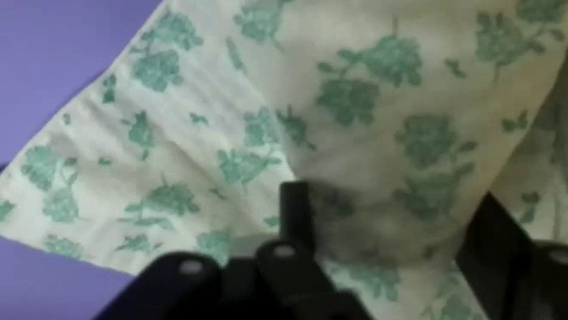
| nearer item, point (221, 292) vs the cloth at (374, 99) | point (221, 292) |
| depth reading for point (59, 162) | 18.7 centimeters |
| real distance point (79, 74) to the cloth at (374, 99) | 9.7 centimeters |
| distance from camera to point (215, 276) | 11.7 centimeters |
